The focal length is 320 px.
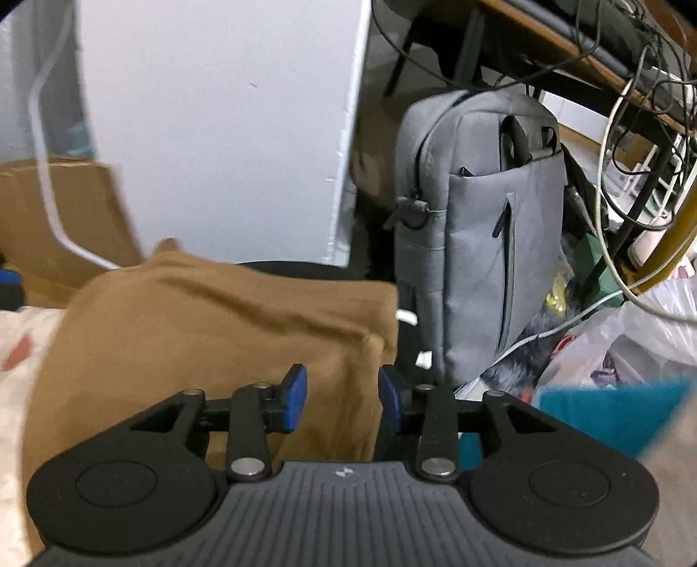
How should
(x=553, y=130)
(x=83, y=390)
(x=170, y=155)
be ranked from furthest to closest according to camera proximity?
1. (x=553, y=130)
2. (x=170, y=155)
3. (x=83, y=390)

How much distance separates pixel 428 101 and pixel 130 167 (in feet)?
0.836

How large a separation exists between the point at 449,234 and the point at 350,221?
0.795 ft

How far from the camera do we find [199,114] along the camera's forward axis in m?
0.189

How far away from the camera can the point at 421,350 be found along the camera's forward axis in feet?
0.960

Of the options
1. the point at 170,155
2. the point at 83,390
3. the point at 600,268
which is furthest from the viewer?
the point at 600,268

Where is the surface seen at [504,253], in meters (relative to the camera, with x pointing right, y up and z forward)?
(0.149, 0.041, 0.284)

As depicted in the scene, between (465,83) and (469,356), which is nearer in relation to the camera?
(465,83)

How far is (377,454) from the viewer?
7.87 inches

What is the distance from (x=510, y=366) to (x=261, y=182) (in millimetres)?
377

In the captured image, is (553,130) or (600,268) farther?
(600,268)

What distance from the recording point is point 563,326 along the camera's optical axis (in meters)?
0.444

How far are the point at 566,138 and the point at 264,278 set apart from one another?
2597mm

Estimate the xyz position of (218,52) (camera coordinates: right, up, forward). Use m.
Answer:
(-0.085, 0.159, 0.155)

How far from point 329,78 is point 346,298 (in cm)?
15.1

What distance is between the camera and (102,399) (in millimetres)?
164

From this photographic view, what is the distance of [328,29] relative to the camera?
5.71 inches

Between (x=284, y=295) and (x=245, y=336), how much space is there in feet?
0.136

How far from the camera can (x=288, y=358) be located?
8.00 inches

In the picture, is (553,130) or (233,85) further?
(553,130)

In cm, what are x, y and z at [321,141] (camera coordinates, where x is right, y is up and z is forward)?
(-1.8, 10.7, 20.5)

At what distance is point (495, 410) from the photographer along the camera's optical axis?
0.251 feet

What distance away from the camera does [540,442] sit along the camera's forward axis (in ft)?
0.198
